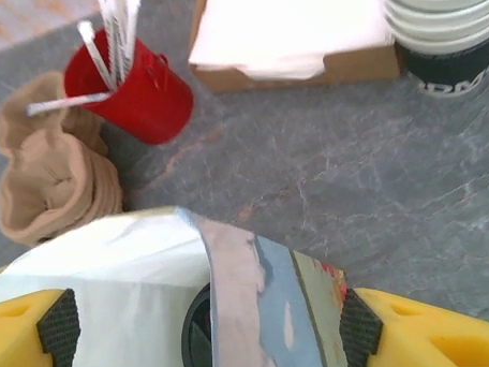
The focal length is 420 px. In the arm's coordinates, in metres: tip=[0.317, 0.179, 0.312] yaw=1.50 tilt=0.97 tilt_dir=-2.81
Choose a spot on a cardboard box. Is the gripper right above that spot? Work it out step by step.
Cardboard box: pixel (368, 64)
Going straight down, the gripper lands at: (391, 324)
Gap right in the image ≈ 0.020 m (as if seen from straight overhead; perspective puts the point's pixel left of the landing spot)
Gap up in the image ≈ 0.219 m
Image right, in the arm's axes = (cos(yaw), sin(yaw)) = (cos(1.50), sin(1.50)) = (0.071, 0.997)
Image up, in the arm's axes = (-sin(yaw), cos(yaw)) = (-0.997, 0.071)
Move = gap right × image right + gap up × image up = 0.020 × (0.071, 0.997) + 0.219 × (-0.997, 0.071) = (-0.217, 0.035) m
Target = tip + move = (0.317, 0.179) + (-0.217, 0.035) = (0.100, 0.214) m
Length of the move = √((-0.217)² + 0.035²) = 0.220 m
Lined up (within 0.02 m)? 0.220 ≥ 0.02, so no
